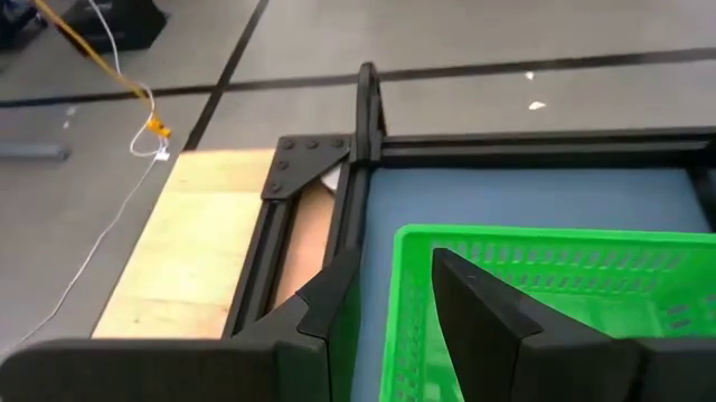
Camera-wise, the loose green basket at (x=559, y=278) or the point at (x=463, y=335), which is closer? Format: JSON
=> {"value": "point at (x=463, y=335)"}
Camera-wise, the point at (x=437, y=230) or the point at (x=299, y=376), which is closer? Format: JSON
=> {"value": "point at (x=299, y=376)"}
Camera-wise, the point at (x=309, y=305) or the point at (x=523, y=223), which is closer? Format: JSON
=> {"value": "point at (x=309, y=305)"}
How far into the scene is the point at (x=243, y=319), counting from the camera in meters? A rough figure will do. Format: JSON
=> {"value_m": 0.22}
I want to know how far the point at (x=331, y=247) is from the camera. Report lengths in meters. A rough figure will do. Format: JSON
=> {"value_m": 0.24}
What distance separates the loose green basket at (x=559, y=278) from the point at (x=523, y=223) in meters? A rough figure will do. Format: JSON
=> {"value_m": 0.05}
